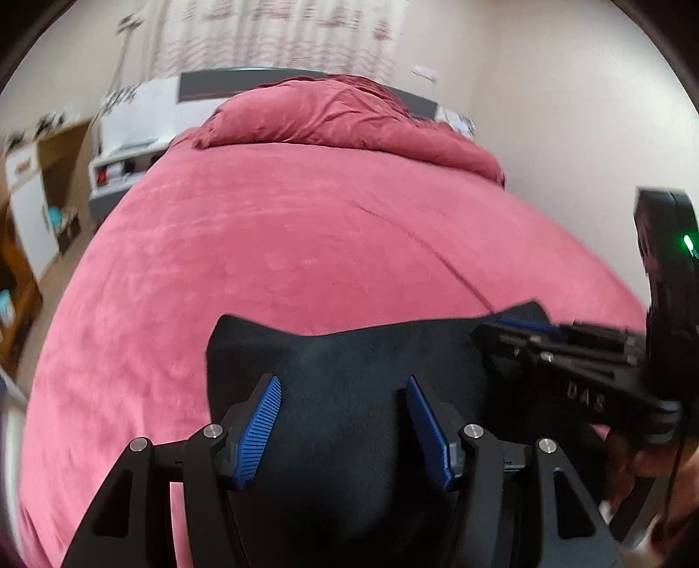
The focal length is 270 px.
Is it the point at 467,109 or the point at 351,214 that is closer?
the point at 351,214

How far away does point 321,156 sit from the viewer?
0.800m

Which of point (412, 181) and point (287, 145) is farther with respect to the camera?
point (287, 145)

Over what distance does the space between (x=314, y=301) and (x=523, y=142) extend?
2369 mm

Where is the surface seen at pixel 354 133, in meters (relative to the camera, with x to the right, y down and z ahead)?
(0.045, -0.724, 0.982)

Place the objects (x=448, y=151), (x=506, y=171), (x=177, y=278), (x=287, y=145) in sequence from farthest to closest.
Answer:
(x=506, y=171) > (x=448, y=151) > (x=287, y=145) > (x=177, y=278)

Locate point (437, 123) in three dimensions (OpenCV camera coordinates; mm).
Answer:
(698, -1331, 1579)

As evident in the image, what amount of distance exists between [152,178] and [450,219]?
2.574 feet

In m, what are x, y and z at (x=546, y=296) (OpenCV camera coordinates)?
(0.401, -0.014, 0.420)

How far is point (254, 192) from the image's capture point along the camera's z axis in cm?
48.8

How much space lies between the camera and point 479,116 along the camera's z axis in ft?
6.087

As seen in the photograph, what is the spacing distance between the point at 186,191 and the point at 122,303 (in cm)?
35.4

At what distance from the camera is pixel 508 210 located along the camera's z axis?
85.3cm

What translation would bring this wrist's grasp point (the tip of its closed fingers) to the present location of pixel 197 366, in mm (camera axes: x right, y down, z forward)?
(-127, 20, 74)

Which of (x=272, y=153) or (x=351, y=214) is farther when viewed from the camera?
(x=272, y=153)

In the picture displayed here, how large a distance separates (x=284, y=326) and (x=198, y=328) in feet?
0.281

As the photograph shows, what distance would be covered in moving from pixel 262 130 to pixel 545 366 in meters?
1.093

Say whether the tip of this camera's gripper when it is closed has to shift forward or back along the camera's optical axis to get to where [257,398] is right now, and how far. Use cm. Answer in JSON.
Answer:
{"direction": "back", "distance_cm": 3.6}

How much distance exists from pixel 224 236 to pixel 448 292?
32.5cm

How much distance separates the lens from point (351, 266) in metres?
0.344

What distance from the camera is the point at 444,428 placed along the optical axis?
77 millimetres

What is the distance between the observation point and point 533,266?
0.505 meters

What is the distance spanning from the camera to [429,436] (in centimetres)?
8.2

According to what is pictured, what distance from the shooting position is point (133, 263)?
0.940ft

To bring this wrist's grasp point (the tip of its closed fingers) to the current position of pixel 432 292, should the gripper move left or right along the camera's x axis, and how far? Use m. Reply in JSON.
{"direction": "right", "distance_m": 0.116}

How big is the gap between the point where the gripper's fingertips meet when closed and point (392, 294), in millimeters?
201

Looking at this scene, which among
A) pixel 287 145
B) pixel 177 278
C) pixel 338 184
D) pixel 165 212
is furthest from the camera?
pixel 287 145
